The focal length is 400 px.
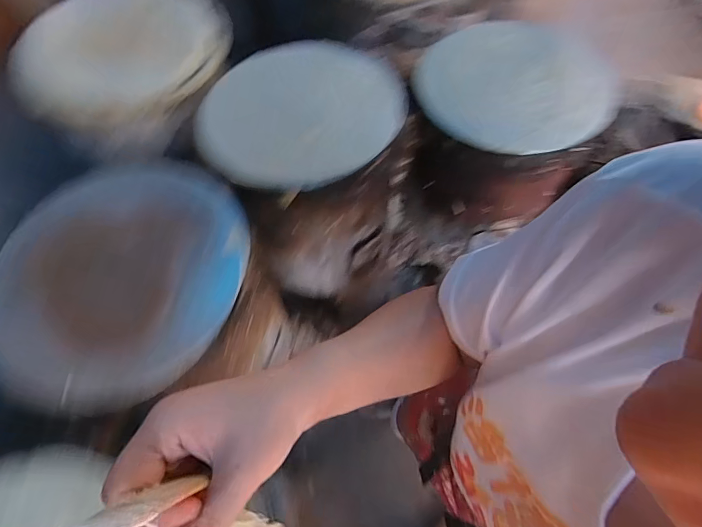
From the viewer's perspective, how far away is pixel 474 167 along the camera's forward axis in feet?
2.594

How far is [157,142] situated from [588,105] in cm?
87.0

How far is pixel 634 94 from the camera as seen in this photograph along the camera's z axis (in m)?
0.980

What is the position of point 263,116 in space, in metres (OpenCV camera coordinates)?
(-0.170, -0.282, 0.772)

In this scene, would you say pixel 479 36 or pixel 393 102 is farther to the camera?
pixel 479 36

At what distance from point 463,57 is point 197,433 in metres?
0.905

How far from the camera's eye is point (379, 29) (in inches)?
50.33

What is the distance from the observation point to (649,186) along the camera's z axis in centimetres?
19.3

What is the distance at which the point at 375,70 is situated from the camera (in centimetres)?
78.9

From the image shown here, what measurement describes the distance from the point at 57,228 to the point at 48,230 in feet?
0.037

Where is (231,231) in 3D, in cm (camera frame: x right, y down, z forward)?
(-18.9, -5.1, 63.1)

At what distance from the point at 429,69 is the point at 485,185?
280mm

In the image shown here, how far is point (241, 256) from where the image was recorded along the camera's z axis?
2.005 feet

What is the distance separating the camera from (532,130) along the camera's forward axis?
76.6 centimetres

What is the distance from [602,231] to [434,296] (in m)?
0.176

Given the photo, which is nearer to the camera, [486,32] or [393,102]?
[393,102]

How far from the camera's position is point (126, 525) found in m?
0.149

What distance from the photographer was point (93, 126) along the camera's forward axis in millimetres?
792

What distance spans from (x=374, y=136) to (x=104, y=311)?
56.0 centimetres

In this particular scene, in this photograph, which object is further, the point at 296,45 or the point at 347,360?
the point at 296,45

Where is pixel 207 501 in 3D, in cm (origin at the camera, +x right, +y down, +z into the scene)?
(-7.1, 11.7, 19.7)

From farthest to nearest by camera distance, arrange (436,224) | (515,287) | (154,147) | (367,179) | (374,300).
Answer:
(374,300) → (436,224) → (154,147) → (367,179) → (515,287)

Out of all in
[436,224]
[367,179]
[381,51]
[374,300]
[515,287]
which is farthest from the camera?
[374,300]
